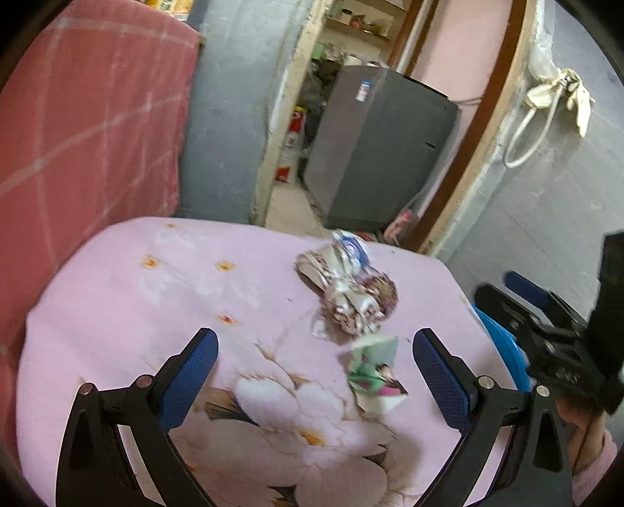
Operator: Of the pink flower-printed cloth at x=117, y=296 and point x=162, y=156, which has the smaller depth?
Robot: The pink flower-printed cloth at x=117, y=296.
Operator: What depth would a depth sensor at the camera report for the folded green paper scrap at x=374, y=371, in cm?
Robot: ~15.2cm.
Operator: What's the camera depth reading for the crumpled silvery printed wrapper at x=351, y=289, in cm?
Robot: ~17.5cm.
Operator: Is it the case that point x=362, y=277 lies farther from the camera than point x=400, y=197? Yes or no?
Robot: No.
Operator: So how far away from us is point x=157, y=331 in this picture, in cm?
Robot: ~12.4cm.
Operator: How far away does point x=127, y=317 sit from the point where this was shot, in cm?
Robot: ~11.9cm.
Operator: Does point x=212, y=440 appear closer to the camera than point x=449, y=390 in this picture? Yes or no?
Robot: No.
